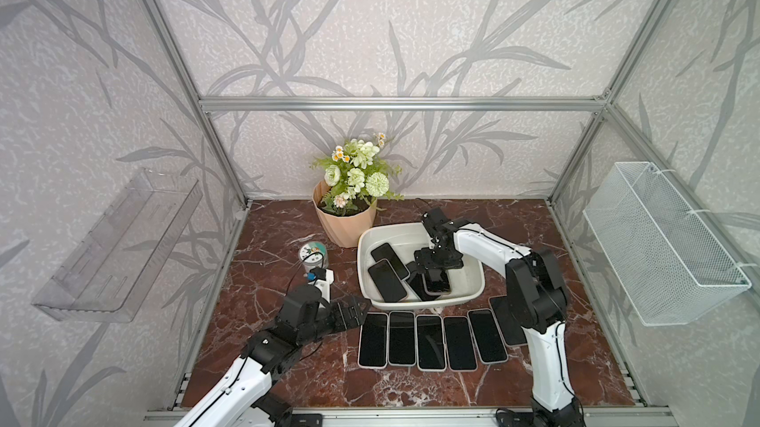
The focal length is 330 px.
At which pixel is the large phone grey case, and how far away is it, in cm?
(485, 332), 89.6 cm
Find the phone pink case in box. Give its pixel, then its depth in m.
(456, 331), 0.896 m
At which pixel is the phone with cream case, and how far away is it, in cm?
(428, 325), 92.9 cm
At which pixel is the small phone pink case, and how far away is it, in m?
(442, 289), 0.949 m
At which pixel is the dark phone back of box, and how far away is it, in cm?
(385, 251), 107.4 cm
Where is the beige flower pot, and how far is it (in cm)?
(351, 230), 98.8 cm
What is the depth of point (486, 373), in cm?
83.6
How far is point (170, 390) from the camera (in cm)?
85.4
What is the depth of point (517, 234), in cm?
115.2
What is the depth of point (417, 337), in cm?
88.5
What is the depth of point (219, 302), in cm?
96.5
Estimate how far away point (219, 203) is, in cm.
111.9
